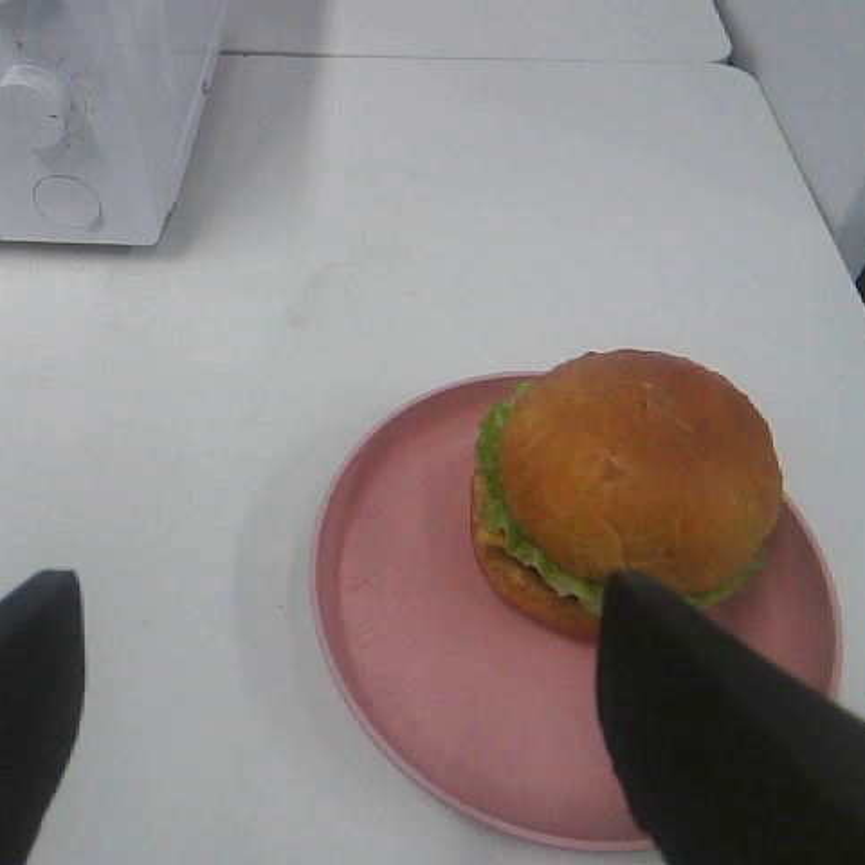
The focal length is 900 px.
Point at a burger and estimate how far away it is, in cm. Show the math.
Location: (633, 473)
Edge pixels: (475, 534), (772, 440)
Size in pixels = sqrt((772 - 475)^2 + (534 - 440)^2) = 312 px
Real size ≈ 11.7 cm
Distance from the camera = focal length * real size / size in pixels = 900 * 11.7 / 312 = 33.8 cm
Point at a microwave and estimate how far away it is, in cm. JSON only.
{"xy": [40, 109], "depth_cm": 43.6}
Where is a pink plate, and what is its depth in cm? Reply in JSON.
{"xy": [417, 615], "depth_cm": 38.2}
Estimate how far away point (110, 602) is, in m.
0.391
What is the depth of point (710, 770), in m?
0.092
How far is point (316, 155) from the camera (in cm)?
60.5
